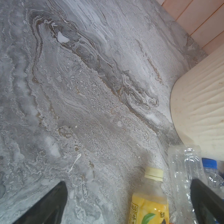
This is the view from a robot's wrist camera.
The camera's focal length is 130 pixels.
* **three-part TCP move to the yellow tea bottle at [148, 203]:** 3 cm to the right, 10 cm down, 5 cm forward.
